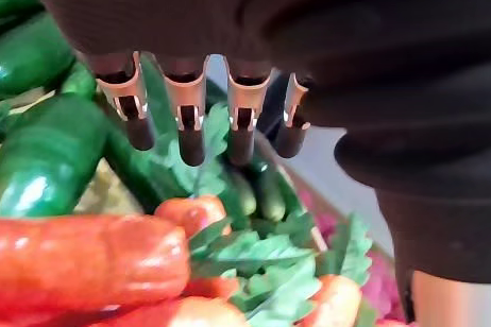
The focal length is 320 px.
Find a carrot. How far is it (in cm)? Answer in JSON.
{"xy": [4, 255], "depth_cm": 5.8}
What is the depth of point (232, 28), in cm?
6.6
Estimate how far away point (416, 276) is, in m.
0.06
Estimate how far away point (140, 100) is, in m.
0.14
